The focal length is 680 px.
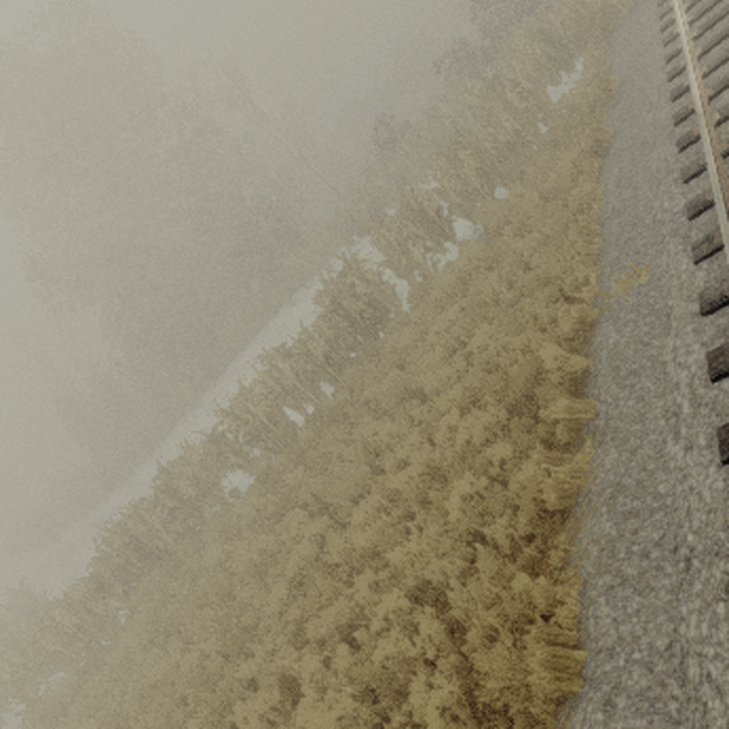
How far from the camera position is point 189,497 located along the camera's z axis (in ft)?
64.1

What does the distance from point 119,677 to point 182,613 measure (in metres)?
2.07

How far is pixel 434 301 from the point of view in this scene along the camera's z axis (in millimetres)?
14979

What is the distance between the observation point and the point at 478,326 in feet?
40.2

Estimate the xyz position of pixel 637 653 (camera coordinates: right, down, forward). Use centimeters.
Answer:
(210, 223, 500)

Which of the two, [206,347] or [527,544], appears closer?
[527,544]

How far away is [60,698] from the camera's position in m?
16.7

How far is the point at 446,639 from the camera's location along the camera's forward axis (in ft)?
23.7

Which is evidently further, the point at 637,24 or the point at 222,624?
the point at 637,24

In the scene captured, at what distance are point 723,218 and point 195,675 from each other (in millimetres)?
10755

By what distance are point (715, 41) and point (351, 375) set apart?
932 centimetres

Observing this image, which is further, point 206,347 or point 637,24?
point 206,347

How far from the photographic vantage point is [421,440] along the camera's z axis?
36.1 feet

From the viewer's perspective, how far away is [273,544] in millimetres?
12861

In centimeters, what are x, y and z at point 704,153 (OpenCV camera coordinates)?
(447, -275, 878)

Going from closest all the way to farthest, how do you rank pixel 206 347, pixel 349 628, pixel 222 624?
pixel 349 628
pixel 222 624
pixel 206 347

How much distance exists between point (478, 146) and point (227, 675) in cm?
1289

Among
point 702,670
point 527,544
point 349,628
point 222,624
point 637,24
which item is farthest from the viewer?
point 637,24

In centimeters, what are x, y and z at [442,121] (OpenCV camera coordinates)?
(295, -894, 2534)
